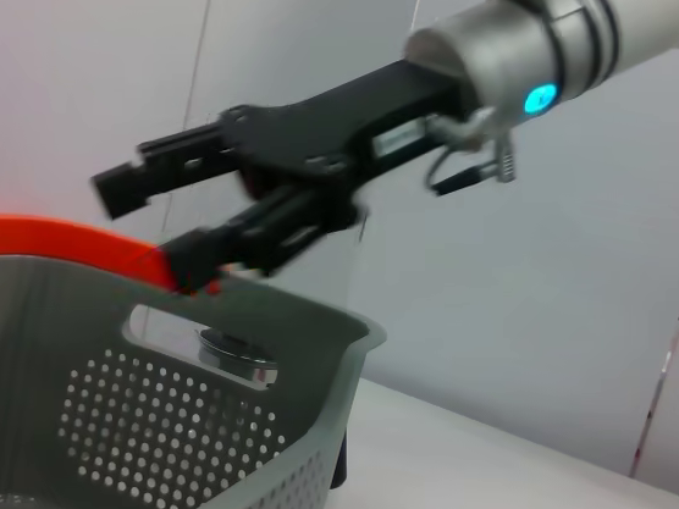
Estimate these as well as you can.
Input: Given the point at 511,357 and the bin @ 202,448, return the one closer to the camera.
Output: bin @ 202,448
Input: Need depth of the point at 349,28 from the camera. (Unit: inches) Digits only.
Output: 30.5
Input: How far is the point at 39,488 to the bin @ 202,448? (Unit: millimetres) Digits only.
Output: 121
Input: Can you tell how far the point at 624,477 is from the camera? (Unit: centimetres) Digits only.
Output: 80.9
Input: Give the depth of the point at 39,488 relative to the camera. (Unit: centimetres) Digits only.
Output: 48.8
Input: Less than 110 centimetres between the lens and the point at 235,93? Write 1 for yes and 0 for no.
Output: 1
